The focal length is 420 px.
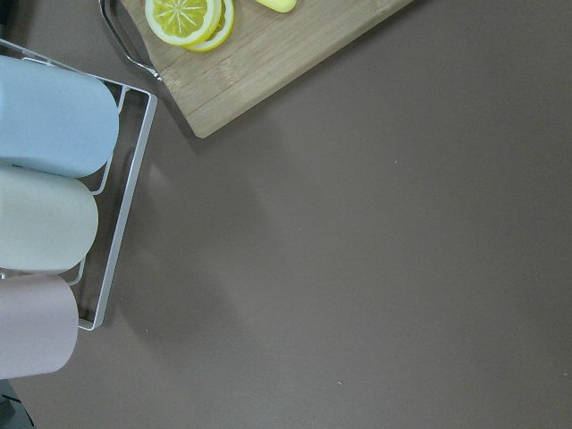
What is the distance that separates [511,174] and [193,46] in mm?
283

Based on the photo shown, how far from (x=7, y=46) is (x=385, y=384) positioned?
0.46 meters

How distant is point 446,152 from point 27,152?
308mm

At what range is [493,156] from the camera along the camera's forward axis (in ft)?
1.12

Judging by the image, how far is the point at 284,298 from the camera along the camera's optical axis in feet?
1.23

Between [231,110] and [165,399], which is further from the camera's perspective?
[165,399]

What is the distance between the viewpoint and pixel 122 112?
379 mm

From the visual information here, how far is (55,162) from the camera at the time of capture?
0.28 meters

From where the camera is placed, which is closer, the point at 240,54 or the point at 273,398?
the point at 240,54

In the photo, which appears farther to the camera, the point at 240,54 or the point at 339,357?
the point at 339,357

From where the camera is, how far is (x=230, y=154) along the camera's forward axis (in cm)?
37.2

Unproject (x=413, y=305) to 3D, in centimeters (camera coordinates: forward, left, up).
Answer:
(36.0, -11.0, -7.6)

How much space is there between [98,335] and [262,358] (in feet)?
0.53

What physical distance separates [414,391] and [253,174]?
9.39 inches

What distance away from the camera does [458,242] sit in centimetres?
35.1

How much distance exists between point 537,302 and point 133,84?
400 millimetres

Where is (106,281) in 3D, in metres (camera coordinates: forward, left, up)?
(0.389, 0.168, -0.060)

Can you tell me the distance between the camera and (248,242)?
376 millimetres

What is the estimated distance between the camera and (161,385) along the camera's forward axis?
0.40m

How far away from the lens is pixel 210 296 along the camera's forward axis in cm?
38.5

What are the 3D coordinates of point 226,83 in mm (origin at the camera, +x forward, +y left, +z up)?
(351, 51, 113)
